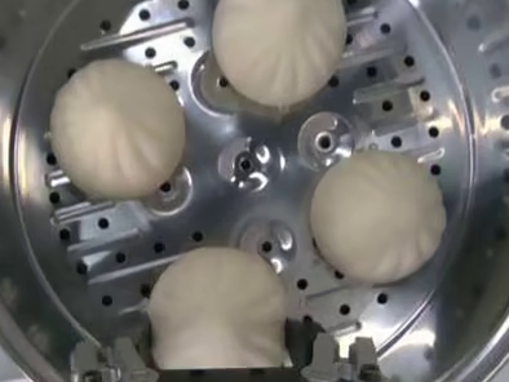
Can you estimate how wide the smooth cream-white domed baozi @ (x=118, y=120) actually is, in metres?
0.071 m
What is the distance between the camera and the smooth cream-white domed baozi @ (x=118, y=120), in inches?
8.4 in
